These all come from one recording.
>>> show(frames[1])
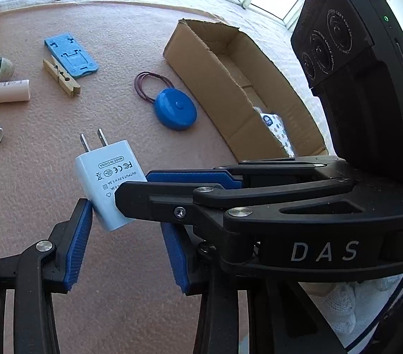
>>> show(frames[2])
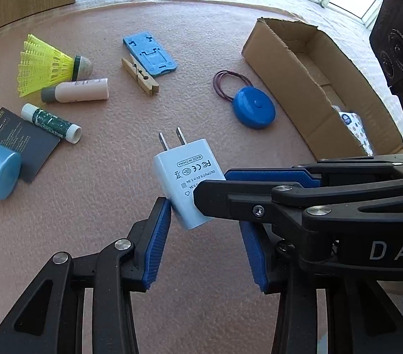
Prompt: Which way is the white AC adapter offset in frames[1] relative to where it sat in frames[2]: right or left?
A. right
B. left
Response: B.

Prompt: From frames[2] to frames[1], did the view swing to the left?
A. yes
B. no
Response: B.

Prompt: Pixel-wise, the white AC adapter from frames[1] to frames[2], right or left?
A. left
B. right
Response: B.

